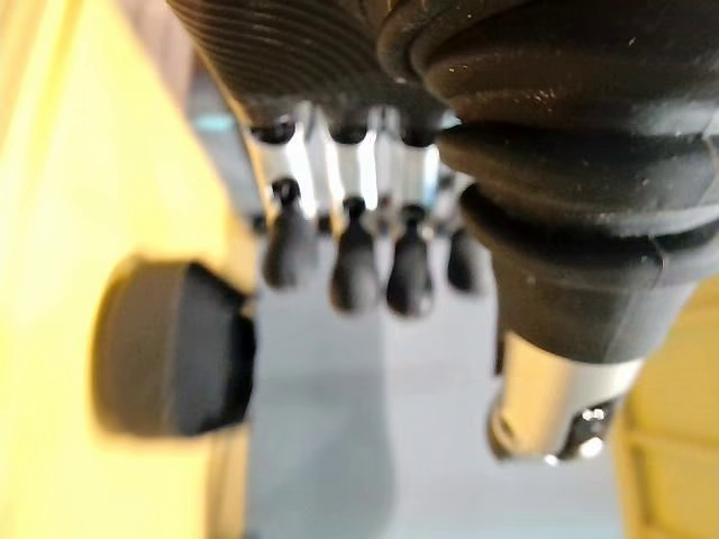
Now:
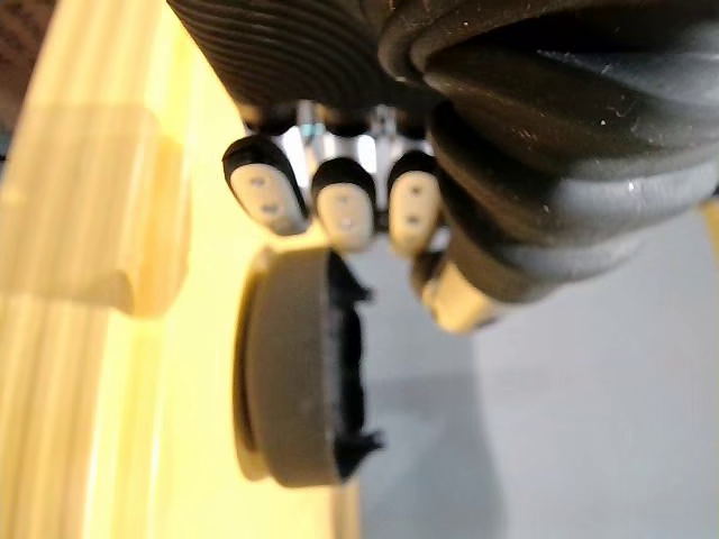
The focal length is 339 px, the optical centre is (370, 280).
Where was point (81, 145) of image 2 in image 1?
out of view
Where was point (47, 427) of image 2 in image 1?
out of view
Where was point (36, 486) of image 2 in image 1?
out of view
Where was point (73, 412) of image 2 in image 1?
out of view
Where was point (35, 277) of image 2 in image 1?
out of view
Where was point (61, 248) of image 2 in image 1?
out of view
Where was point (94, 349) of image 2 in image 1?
out of view
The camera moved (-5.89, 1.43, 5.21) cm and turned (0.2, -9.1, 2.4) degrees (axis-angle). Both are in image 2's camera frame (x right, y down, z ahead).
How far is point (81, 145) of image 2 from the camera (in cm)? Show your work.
Match in image 1: out of view, so can't triangulate
Depth ≈ 10.4 cm
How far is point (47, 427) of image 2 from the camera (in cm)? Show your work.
Match in image 1: out of view, so can't triangulate
Depth ≈ 8.4 cm
